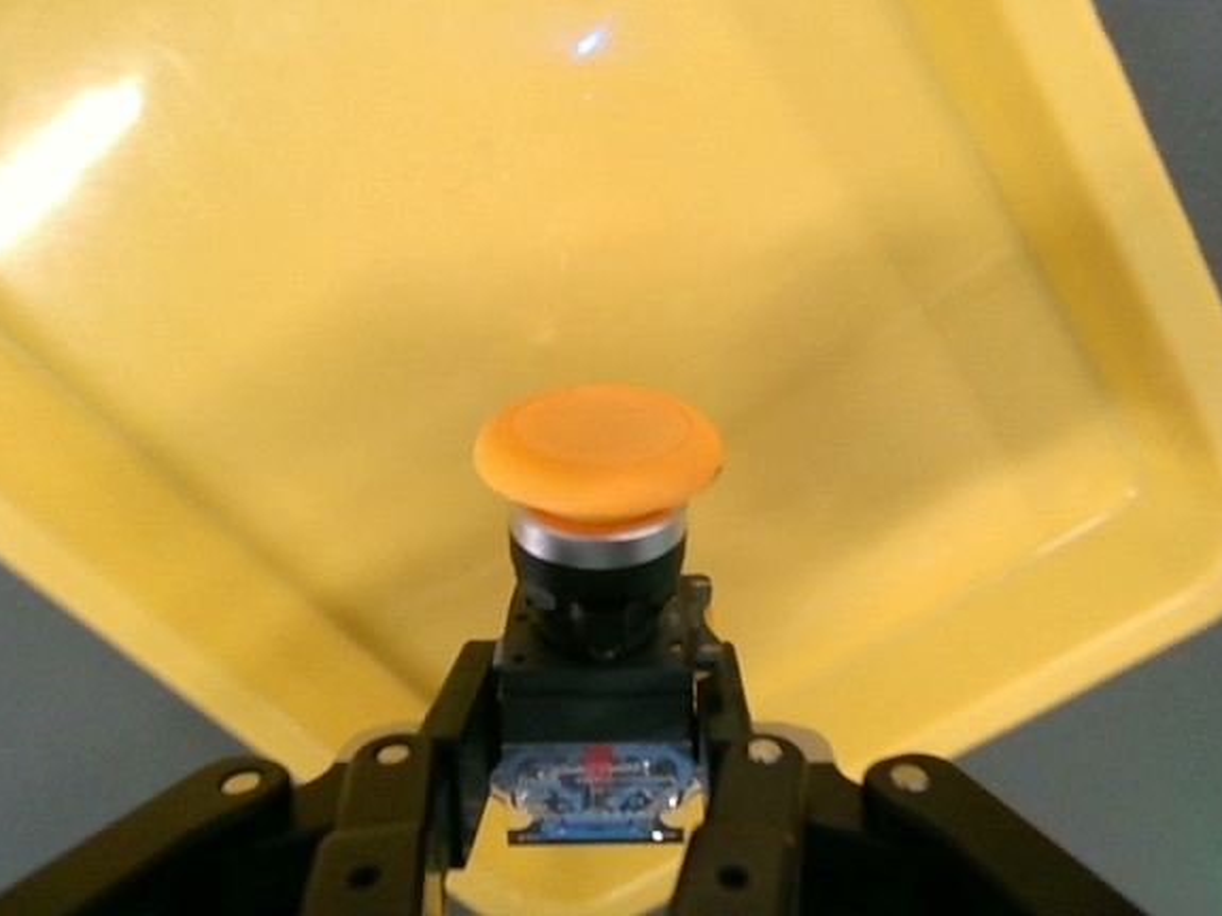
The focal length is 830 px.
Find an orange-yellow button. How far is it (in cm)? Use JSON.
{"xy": [583, 453], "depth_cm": 13.6}
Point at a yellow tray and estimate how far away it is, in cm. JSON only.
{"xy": [319, 181], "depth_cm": 18.9}
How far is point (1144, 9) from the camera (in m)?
0.181
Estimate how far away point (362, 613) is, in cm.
23.9
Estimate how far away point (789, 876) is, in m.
0.085
